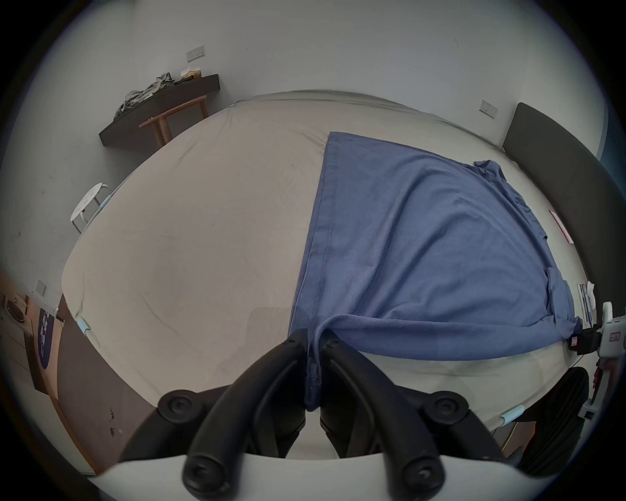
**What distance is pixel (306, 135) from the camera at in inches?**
Somewhere near 16.1 in.

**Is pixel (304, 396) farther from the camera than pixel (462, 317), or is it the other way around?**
That's pixel (462, 317).

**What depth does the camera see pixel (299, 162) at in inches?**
Close to 12.7 in.

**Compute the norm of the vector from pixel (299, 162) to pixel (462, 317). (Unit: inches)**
Approximately 13.8 in.

